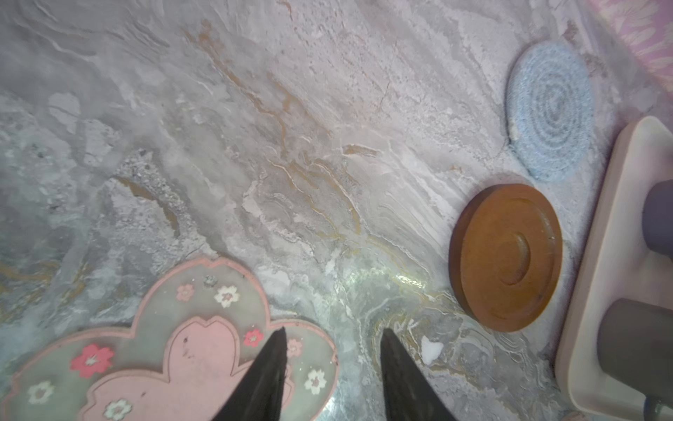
Prompt: do i go right to grab the brown disc?
[a] No
[b] Yes
Response: b

Prompt: Is 55 cm more than the distance from the fingertips to the tray seen at (613,250)?
[a] No
[b] Yes
Response: b

Prompt: how far forward must the claw go to be level with the brown disc
[a] 9.0 cm
[b] 4.4 cm
Response: a

